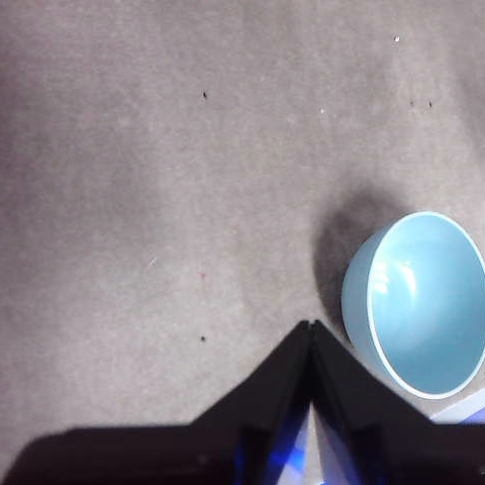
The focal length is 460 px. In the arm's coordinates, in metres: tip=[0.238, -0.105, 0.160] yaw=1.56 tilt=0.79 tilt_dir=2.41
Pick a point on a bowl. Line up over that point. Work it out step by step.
Bowl: pixel (418, 304)
Spot straight below the gripper: (155, 347)
Gap right in the image ≈ 0.196 m
Gap up in the image ≈ 0.028 m
Image right, in the arm's axes = (cos(yaw), sin(yaw)) = (cos(1.56), sin(1.56)) = (0.011, 1.000)
Image up, in the arm's axes = (-sin(yaw), cos(yaw)) = (-1.000, 0.011)
Move = gap right × image right + gap up × image up = 0.196 × (0.011, 1.000) + 0.028 × (-1.000, 0.011) = (-0.026, 0.196) m
Target = tip + move = (0.238, -0.105) + (-0.026, 0.196) = (0.212, 0.091) m
Length of the move = √((-0.026)² + 0.196²) = 0.198 m
Lined up before moving (within 0.02 m)? 0.198 ≥ 0.02, so no
